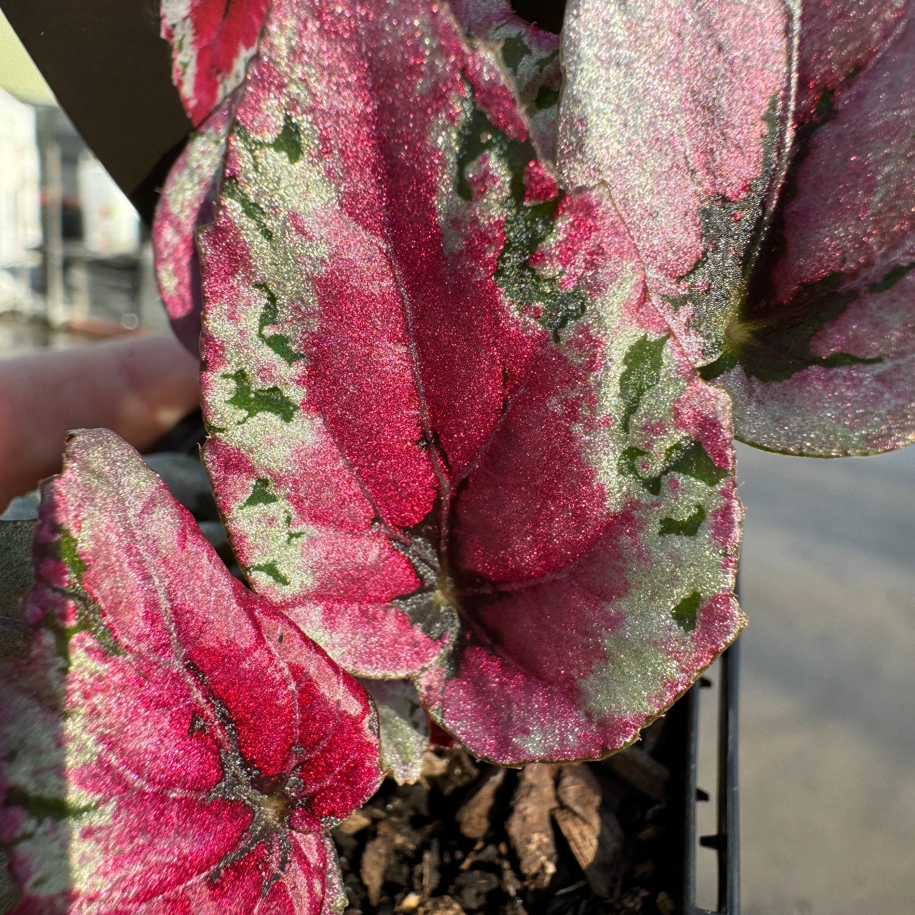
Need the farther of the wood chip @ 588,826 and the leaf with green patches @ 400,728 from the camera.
Comparing how far the wood chip @ 588,826 and the leaf with green patches @ 400,728 are from the camera, the farther is the wood chip.

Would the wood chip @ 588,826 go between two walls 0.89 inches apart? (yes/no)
yes

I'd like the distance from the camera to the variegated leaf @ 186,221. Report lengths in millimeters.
Looking through the camera, the variegated leaf @ 186,221 is about 206 millimeters away.

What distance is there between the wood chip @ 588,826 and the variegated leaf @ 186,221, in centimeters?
The distance separating the wood chip @ 588,826 and the variegated leaf @ 186,221 is roughly 12.3 centimeters.

